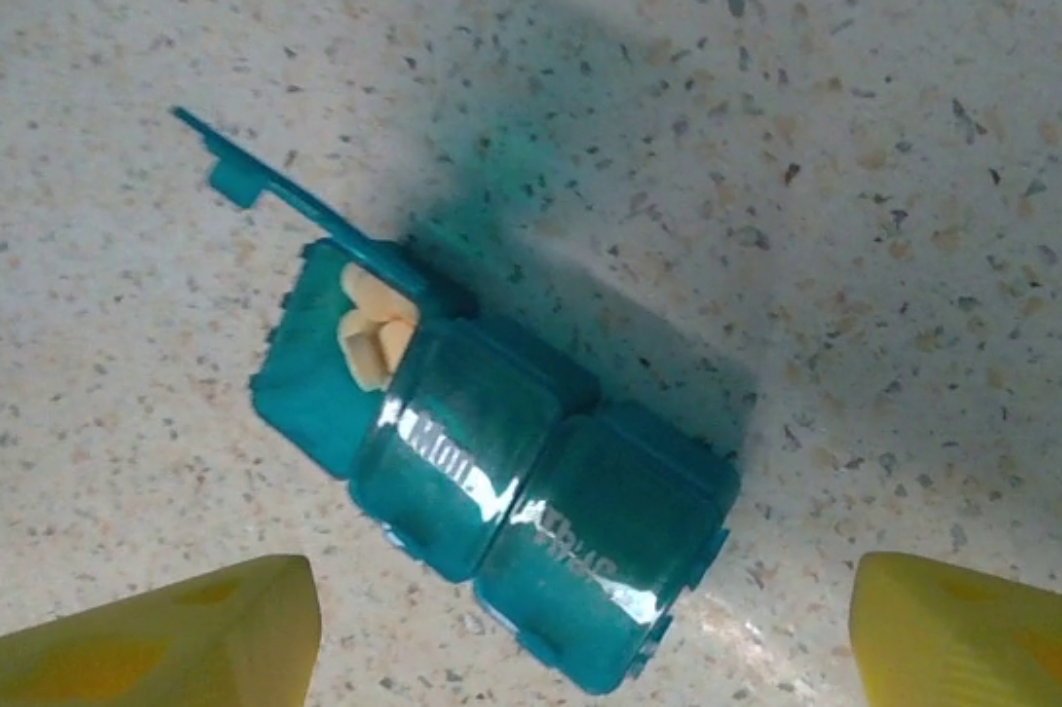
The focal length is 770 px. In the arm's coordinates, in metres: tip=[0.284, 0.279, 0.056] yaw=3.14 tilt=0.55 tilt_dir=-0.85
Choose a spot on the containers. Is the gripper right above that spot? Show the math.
Containers: at (501, 458)
Where the gripper would land: (637, 536)
Gap right in the image ≈ -0.023 m
Gap up in the image ≈ 0.009 m
Image right, in the arm's axes = (cos(yaw), sin(yaw)) = (cos(3.14), sin(3.14)) = (-1.000, 0.002)
Image up, in the arm's axes = (-sin(yaw), cos(yaw)) = (-0.002, -1.000)
Move = gap right × image right + gap up × image up = -0.023 × (-1.000, 0.002) + 0.009 × (-0.002, -1.000) = (0.023, -0.009) m
Target = tip + move = (0.284, 0.279) + (0.023, -0.009) = (0.307, 0.270) m
Distance to move = √(0.023² + (-0.009)²) = 0.025 m
Lined up (within 0.02 m)? 0.025 ≥ 0.02, so no
